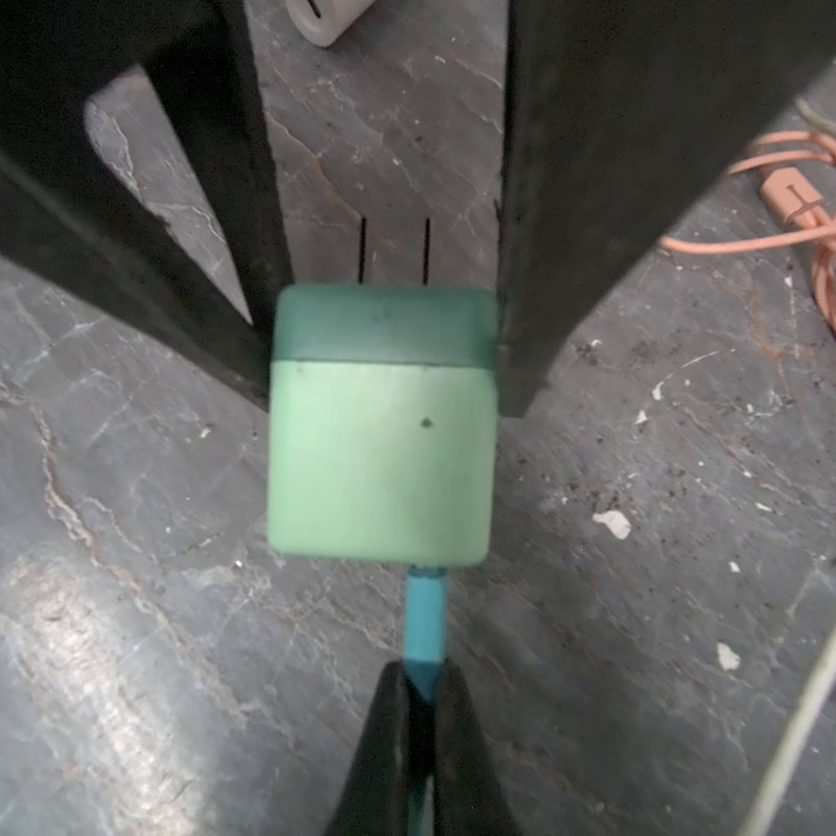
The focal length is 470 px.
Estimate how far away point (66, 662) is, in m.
0.113
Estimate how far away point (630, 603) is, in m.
0.146
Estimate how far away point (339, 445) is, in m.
0.078
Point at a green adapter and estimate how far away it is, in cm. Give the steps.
Pixel: (383, 381)
Endpoints: (270, 421), (495, 429)
Span in pixels = √((495 − 270)² + (429 − 421)²) = 225 px
Real span ≈ 3.8 cm
Depth = focal length × real span / span in pixels = 470 × 3.8 / 225 = 7.9 cm
